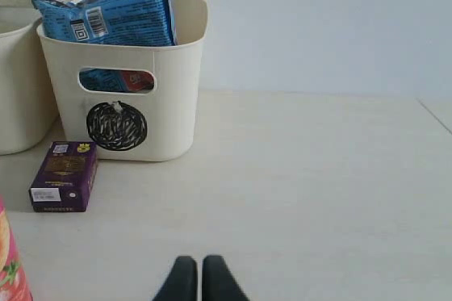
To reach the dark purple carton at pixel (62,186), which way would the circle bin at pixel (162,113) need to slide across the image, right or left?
left

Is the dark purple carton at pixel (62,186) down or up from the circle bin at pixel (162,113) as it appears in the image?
down

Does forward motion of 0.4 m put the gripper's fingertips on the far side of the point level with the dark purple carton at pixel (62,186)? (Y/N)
Y

